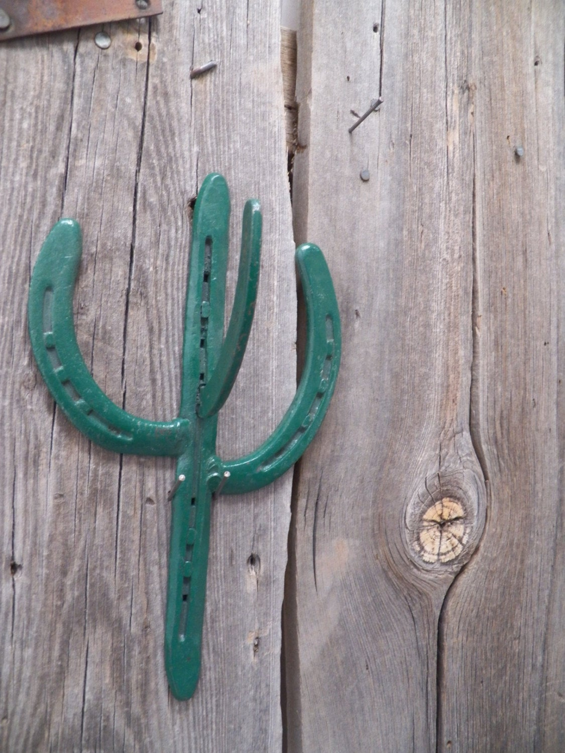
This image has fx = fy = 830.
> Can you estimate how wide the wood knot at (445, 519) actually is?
I'd estimate 0.051 m.
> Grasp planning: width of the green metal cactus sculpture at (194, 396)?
It measures about 0.158 m.
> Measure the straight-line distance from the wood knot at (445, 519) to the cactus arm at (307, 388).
Best guess: 0.135 m.
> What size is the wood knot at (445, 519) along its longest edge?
0.072 m.
